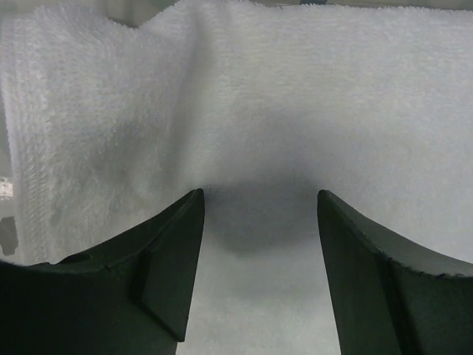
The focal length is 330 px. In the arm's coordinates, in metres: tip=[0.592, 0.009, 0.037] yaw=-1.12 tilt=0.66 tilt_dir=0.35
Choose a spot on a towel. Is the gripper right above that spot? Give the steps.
Towel: pixel (391, 108)
Where the gripper would land: (259, 195)
Gap right in the image ≈ 0.057 m
Gap up in the image ≈ 0.039 m
Image right, in the arm's axes = (cos(yaw), sin(yaw)) = (cos(-1.12), sin(-1.12)) = (0.436, -0.900)
Image up, in the arm's axes = (-sin(yaw), cos(yaw)) = (0.900, 0.436)
Move = gap right × image right + gap up × image up = 0.057 × (0.436, -0.900) + 0.039 × (0.900, 0.436) = (0.060, -0.034) m
Goal = tip + move = (0.592, 0.009) + (0.060, -0.034) = (0.652, -0.025) m
Length of the move = √(0.060² + (-0.034)²) = 0.069 m
Lined up (within 0.02 m)? 0.069 ≥ 0.02, so no
